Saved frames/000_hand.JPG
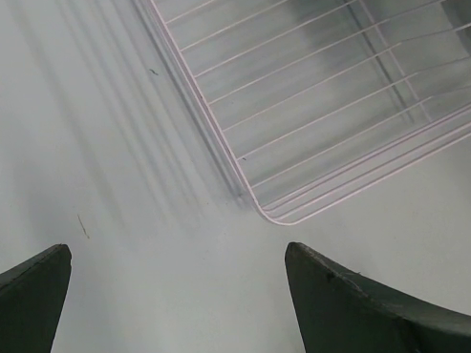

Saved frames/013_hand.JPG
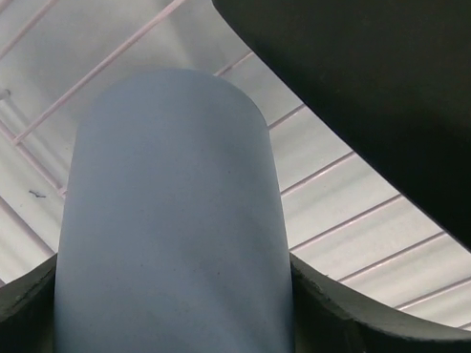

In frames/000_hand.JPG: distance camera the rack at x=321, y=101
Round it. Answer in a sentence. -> The camera sees the rack at x=321, y=101 at a depth of 38cm.
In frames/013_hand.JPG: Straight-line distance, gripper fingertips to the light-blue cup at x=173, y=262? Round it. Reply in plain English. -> Straight-line range from the fingertips to the light-blue cup at x=173, y=262: 6cm.
